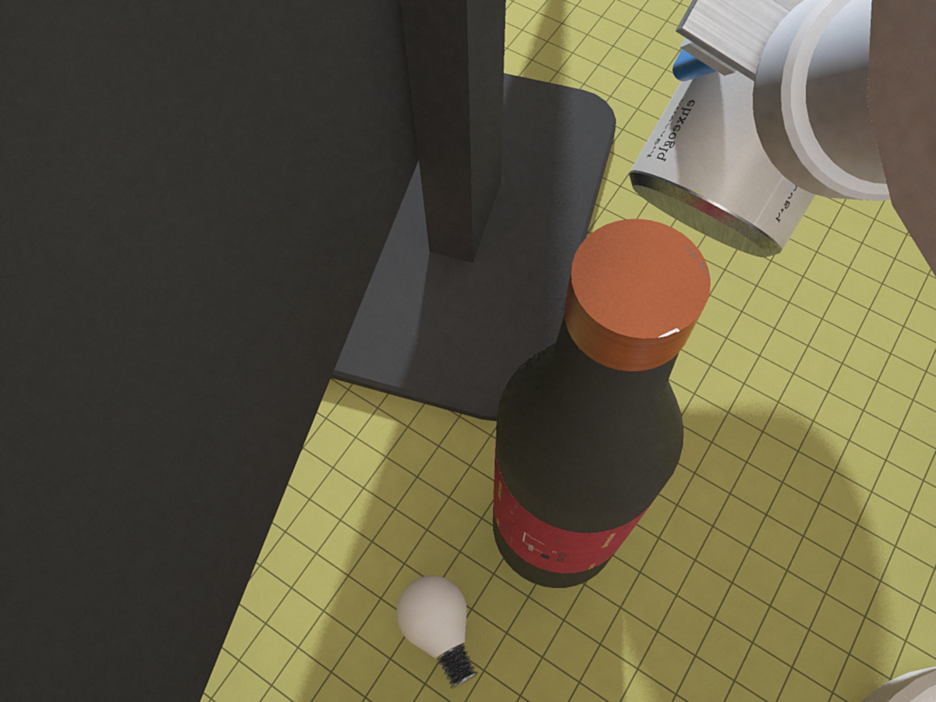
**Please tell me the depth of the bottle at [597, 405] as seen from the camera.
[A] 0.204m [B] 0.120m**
[A] 0.204m

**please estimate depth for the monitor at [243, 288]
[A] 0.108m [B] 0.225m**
[B] 0.225m

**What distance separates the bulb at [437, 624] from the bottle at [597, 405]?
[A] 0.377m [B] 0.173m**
[B] 0.173m

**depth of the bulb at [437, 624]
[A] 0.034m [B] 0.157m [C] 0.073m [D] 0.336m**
[D] 0.336m

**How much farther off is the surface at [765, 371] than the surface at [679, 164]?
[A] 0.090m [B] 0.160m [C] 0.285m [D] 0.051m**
[A] 0.090m

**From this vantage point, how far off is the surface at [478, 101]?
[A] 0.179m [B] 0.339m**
[B] 0.339m

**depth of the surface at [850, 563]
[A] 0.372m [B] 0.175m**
[A] 0.372m

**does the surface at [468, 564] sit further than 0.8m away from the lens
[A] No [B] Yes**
[A] No

